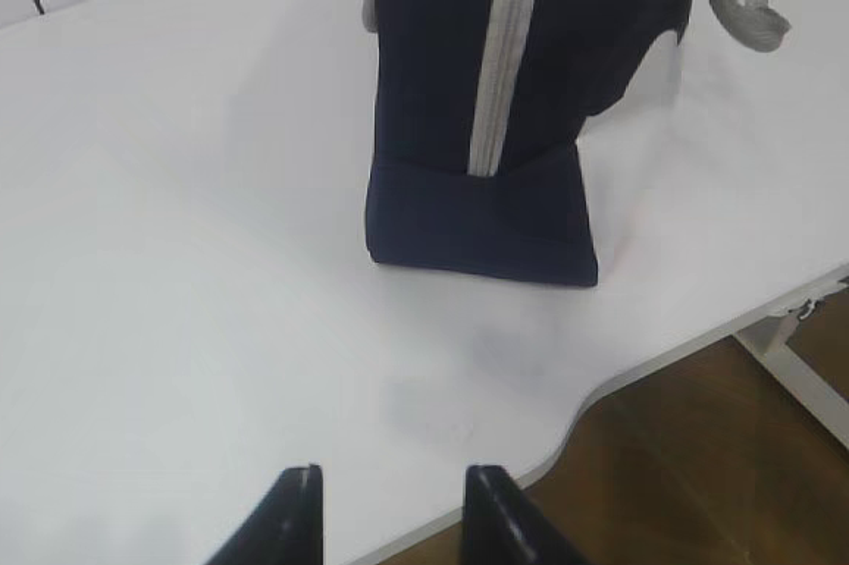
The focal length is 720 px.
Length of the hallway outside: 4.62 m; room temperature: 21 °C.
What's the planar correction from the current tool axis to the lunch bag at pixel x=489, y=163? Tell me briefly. 0.050 m to the right and 0.024 m up, roughly.
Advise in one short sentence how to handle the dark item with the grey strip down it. Grip it gently but firmly by its fabric, since it looks soft and may sag or fold when lifted.
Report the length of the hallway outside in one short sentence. The hallway outside is 4.62 m long.
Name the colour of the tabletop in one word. White
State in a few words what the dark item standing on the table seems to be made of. Soft woven fabric
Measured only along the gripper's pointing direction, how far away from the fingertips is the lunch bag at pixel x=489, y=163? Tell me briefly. 0.260 m ahead.
